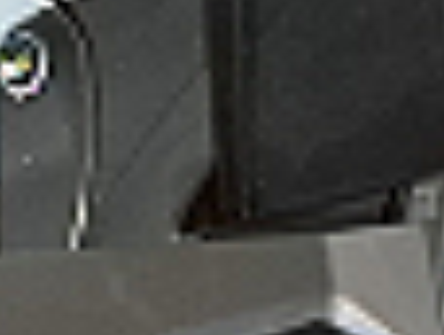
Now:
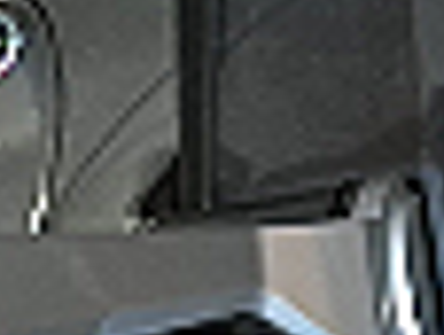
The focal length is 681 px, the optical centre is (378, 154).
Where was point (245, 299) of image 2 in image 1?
[316, 308]
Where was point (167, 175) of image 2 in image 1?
[206, 187]
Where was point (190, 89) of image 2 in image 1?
[222, 99]
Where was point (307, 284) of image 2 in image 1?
[377, 290]
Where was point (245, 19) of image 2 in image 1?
[274, 26]
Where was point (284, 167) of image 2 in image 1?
[323, 173]
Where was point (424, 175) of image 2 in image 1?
out of view
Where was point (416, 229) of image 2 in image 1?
out of view
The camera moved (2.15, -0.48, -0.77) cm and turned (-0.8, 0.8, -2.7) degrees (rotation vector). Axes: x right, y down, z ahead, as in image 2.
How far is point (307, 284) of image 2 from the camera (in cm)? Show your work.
In image 1: (377, 290)
Lens distortion: small
Without the rotation = (377, 290) rotated by (0.8, -0.8, 2.7) degrees = (361, 280)
Shift in x = 361 - 307 = 54 px
Pixels from centre = 361 - 378 = -17 px
Depth = (focal length · move right - pixels from centre · move ahead) / shift = (681 · 2.15 - (-17) · (-0.77)) / 54 = (1464.15 - 13.09) / 54 = 1451.06 / 54 = 26.9 cm
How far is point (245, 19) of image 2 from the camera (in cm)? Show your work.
In image 1: (274, 26)
Lens distortion: small
Without the rotation = (274, 26) rotated by (0.8, -0.8, 2.7) degrees = (270, 11)
Shift in x = 270 - 245 = 25 px
Pixels from centre = 270 - 378 = -108 px
Depth = (focal length · move right - pixels from centre · move ahead) / shift = (681 · 2.15 - (-108) · (-0.77)) / 25 = (1464.15 - 83.16) / 25 = 1380.99 / 25 = 55.2 cm
